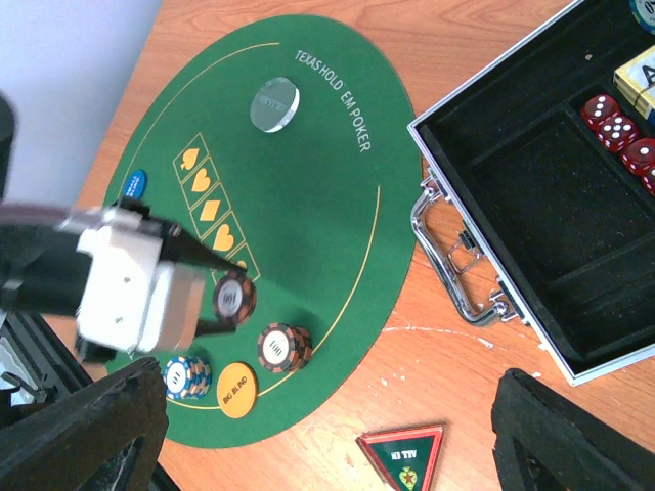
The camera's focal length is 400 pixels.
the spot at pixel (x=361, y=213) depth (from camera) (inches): 13.6
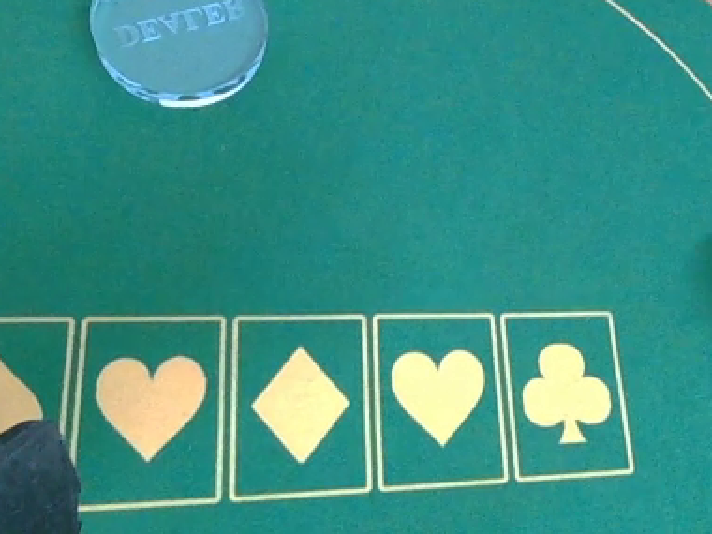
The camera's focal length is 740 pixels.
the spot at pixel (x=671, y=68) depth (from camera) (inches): 11.6
